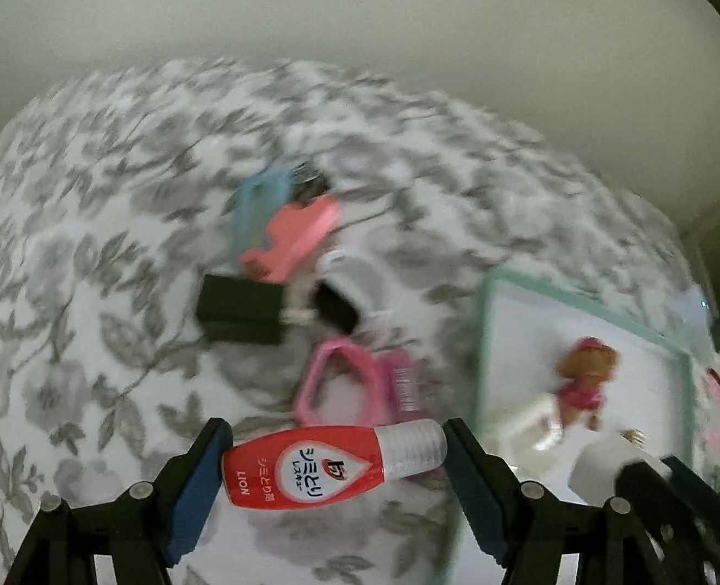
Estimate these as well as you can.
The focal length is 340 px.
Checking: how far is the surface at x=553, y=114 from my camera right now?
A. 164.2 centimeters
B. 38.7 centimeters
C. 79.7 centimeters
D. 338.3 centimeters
B.
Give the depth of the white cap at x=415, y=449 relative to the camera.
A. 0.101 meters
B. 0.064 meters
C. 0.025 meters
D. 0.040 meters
A.
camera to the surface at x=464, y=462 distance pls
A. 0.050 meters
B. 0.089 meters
B.
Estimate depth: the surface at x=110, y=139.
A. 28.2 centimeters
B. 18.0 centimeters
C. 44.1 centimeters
A.
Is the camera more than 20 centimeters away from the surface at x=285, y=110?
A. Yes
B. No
A.
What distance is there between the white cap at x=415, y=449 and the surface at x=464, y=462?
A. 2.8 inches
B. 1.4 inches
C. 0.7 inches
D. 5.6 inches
C.
